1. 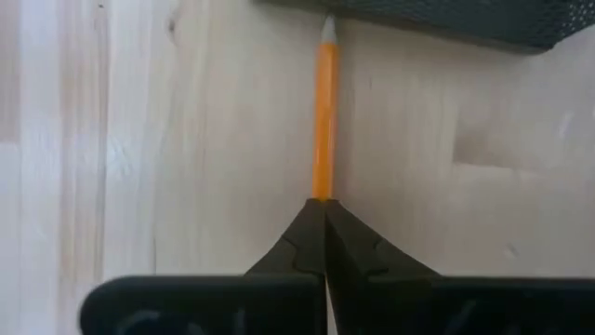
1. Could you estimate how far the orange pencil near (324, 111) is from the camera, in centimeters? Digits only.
9.5
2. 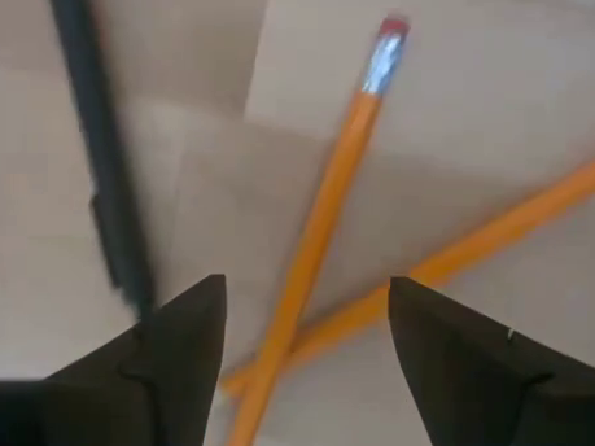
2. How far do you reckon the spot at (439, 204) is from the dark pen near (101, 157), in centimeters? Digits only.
9.8
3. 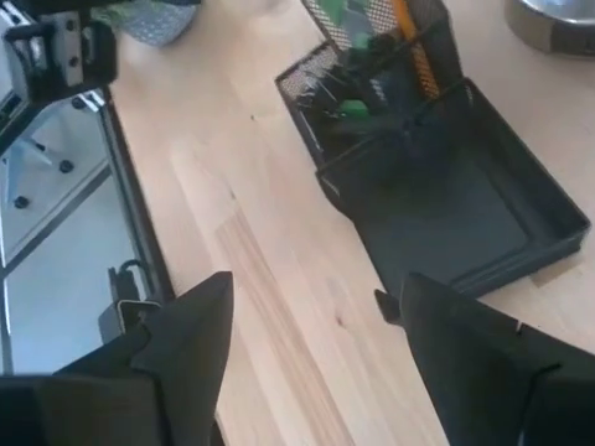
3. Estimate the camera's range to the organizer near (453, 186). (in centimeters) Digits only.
26.2
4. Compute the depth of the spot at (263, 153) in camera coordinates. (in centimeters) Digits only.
35.1
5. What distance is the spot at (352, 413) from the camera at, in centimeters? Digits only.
25.3
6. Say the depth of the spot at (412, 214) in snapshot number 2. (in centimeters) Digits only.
12.0
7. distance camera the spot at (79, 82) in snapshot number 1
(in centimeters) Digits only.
11.0
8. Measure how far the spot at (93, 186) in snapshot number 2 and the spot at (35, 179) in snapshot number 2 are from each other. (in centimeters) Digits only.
2.0
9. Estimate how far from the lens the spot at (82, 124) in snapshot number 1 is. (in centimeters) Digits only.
11.2
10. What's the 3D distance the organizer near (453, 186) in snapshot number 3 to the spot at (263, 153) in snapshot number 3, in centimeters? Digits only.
16.2
